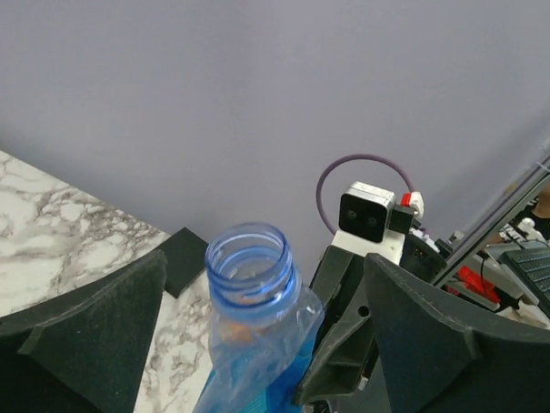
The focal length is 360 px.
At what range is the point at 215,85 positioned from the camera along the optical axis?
2.203 feet

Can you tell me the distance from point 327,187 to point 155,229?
38.4cm

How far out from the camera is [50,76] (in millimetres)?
701

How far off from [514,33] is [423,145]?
219 millimetres

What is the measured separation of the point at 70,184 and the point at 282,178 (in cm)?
46.1

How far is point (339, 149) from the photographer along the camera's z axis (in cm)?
70.1

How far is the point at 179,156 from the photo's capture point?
2.448 feet

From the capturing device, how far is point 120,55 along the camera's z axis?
66.7cm

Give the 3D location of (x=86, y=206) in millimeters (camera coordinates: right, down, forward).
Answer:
(-388, 1, 737)

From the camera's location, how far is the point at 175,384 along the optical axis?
1.758ft

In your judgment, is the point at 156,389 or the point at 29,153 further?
the point at 29,153

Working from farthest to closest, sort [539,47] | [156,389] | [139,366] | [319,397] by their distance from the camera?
1. [539,47]
2. [156,389]
3. [319,397]
4. [139,366]

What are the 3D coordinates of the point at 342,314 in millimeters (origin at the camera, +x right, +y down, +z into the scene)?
(51, 81, 265)

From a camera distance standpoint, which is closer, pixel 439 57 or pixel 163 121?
pixel 439 57

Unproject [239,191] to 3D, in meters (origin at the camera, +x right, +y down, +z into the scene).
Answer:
(-0.076, -0.032, 0.768)

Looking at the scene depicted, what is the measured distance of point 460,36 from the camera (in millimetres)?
581

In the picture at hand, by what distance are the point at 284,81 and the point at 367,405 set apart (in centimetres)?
63.8

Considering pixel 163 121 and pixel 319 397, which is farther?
pixel 163 121

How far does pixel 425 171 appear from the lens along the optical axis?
0.699m

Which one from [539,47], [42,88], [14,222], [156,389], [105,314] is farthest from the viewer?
[42,88]

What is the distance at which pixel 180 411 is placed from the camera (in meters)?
0.509

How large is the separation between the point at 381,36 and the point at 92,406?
0.650 meters

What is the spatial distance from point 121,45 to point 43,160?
0.326m
